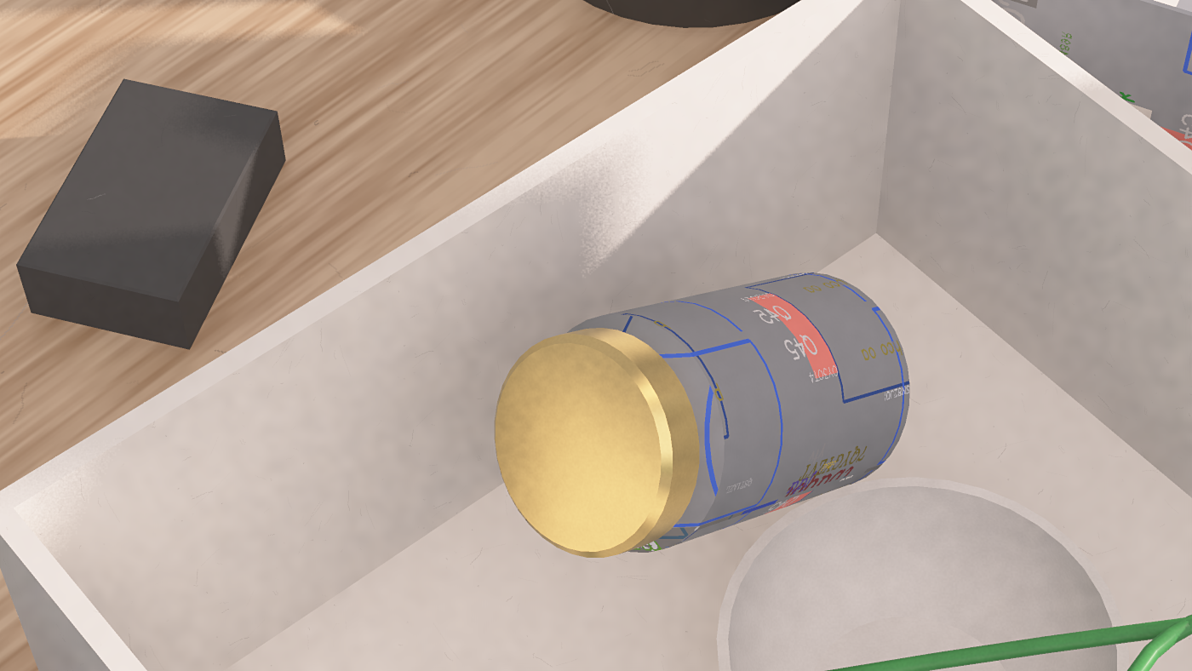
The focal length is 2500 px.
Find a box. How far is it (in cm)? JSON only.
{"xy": [153, 214], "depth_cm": 76.8}
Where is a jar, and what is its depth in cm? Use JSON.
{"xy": [700, 413], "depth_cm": 60.9}
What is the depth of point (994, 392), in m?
0.746
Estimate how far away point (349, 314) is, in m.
0.626
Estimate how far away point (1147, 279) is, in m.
0.683
